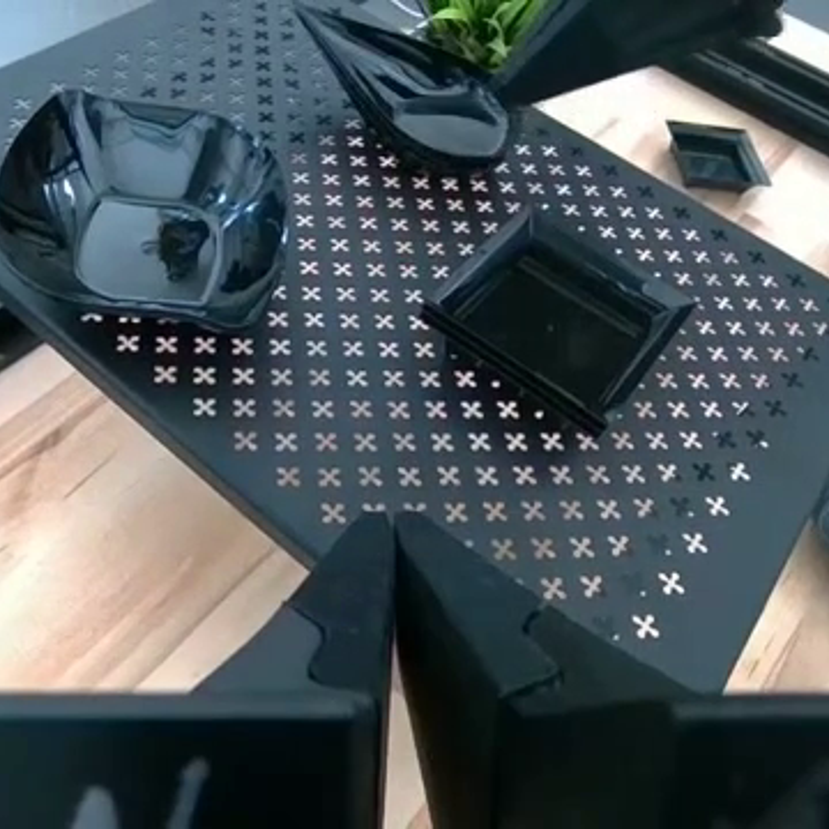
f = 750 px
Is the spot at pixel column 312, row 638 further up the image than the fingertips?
No.
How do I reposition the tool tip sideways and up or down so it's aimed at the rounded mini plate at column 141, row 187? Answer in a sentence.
I'd say 2.9 inches left and 1.7 inches up.
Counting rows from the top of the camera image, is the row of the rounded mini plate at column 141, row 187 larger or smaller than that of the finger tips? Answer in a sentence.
The row number is smaller for the rounded mini plate at column 141, row 187.
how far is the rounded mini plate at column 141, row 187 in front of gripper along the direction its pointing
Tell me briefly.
Around 6.3 inches to go.
